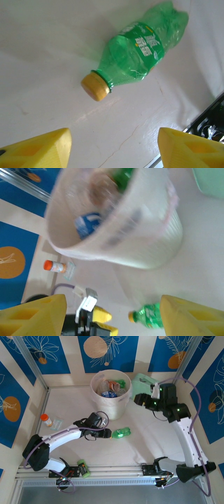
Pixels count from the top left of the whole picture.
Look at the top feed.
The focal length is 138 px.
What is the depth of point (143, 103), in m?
0.23
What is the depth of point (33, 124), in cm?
14.9
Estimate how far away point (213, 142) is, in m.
0.07
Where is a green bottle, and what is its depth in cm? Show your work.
Location: (138, 57)
Opposite edges: (118, 34), (152, 68)
Size in pixels = √((152 - 118)² + (68 - 34)²) = 48 px
Physical size ≈ 5.2 cm
Distance = focal length · physical size / size in pixels = 138 · 5.2 / 48 = 15.0 cm
